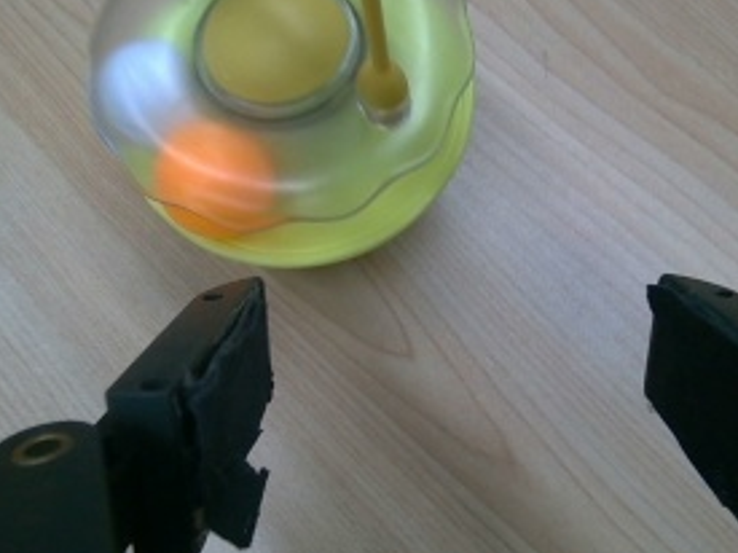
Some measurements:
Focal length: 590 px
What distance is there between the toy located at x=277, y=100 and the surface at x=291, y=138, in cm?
0.8 centimetres
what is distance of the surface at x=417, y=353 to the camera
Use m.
0.167 metres
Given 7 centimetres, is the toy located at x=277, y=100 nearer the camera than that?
no
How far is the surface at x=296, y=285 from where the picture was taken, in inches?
6.8 inches
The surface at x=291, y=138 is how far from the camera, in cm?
12.0 centimetres
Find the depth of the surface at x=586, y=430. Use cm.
16.1 centimetres
